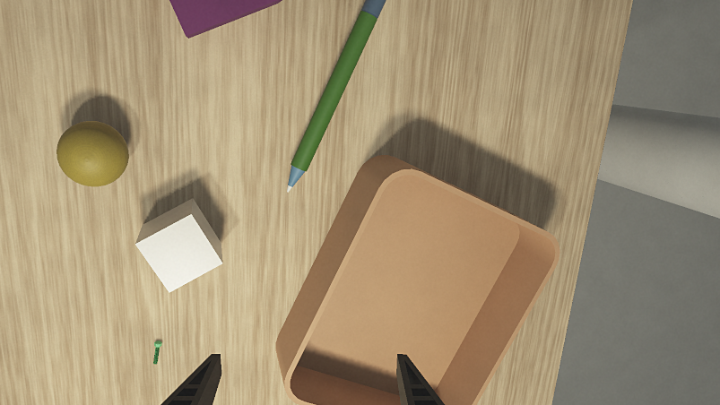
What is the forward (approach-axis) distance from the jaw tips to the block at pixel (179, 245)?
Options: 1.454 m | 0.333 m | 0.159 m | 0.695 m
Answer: 0.159 m
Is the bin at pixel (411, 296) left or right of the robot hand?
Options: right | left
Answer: right
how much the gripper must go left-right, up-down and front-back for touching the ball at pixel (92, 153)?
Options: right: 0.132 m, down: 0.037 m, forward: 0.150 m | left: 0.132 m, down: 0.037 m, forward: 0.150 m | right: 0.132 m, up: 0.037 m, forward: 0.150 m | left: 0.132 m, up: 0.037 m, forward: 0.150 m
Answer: left: 0.132 m, up: 0.037 m, forward: 0.150 m
